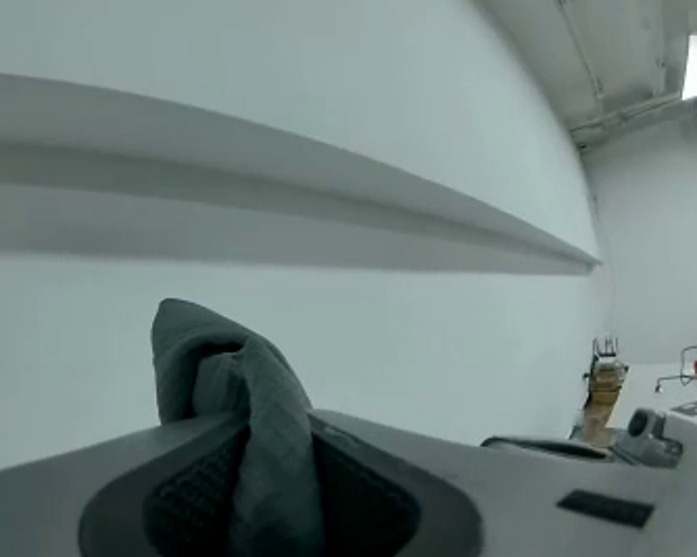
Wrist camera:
- Which of the spot at pixel (147, 7) and the spot at pixel (111, 368) is at the front, depth-wise?
- I'd say the spot at pixel (147, 7).
- Give the depth of the spot at pixel (1, 78) relative to the camera.
- That's 149 mm.
- Which is the closer of the two, the spot at pixel (443, 167) or the spot at pixel (362, 151)?
- That's the spot at pixel (362, 151).
- Quick one: the spot at pixel (9, 378) or the spot at pixel (165, 142), which is farther out from the camera?
- The spot at pixel (165, 142) is more distant.
- How distant is the spot at pixel (1, 78) from the spot at pixel (9, 378)?
- roughly 342 mm
- What distance is there between the spot at pixel (165, 142) and the spot at pixel (362, 151)?
- 288 mm
